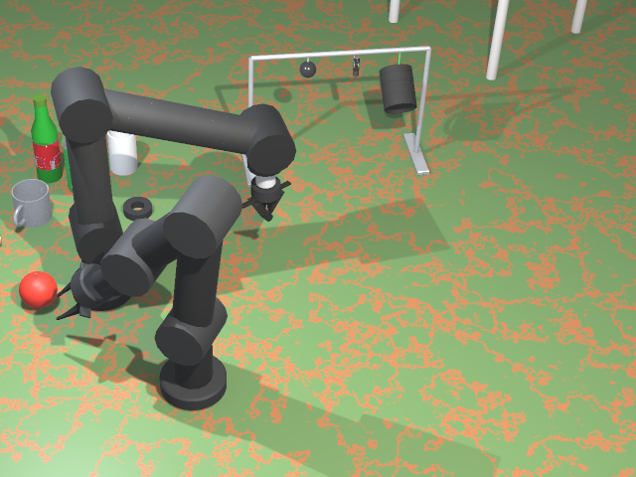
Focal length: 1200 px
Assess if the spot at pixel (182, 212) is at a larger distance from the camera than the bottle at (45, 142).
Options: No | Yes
No
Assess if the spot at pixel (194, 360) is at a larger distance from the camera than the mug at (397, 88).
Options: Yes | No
No
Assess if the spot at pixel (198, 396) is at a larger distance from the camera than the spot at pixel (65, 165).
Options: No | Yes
No
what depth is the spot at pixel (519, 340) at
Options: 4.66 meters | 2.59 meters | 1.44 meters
2.59 meters
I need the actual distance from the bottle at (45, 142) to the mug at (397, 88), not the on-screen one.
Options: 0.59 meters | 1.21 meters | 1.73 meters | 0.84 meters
0.84 meters
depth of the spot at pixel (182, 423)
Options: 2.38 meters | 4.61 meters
2.38 meters
